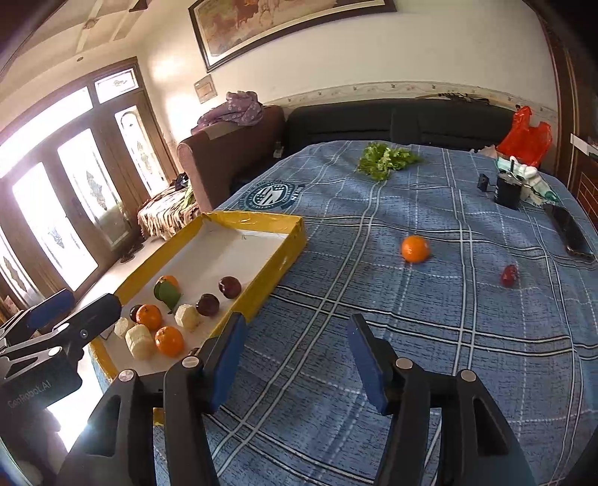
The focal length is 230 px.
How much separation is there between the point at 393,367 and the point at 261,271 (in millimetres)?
194

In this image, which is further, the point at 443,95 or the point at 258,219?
the point at 443,95

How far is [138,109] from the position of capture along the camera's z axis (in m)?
2.129

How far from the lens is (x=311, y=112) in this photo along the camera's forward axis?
147.3 centimetres

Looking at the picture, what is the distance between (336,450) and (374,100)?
5.729 feet

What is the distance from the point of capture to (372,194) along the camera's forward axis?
0.384 m

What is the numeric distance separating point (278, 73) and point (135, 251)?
2.552m

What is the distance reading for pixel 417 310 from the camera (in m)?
0.208

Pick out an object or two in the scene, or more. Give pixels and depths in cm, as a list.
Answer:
- blue checked tablecloth (430, 355): 16.9 cm

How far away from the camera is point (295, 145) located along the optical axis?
161.5cm

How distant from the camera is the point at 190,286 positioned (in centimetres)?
31.7

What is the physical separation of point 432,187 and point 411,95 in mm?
1378

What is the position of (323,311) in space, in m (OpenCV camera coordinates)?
(0.030, 0.057, 0.241)

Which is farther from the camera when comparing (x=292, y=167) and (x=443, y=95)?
(x=443, y=95)

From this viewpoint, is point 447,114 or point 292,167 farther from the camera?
point 447,114

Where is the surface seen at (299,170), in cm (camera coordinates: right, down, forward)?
(0.9, -23.1, 57.6)

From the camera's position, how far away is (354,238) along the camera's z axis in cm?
32.1

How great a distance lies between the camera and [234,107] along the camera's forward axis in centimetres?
124.4
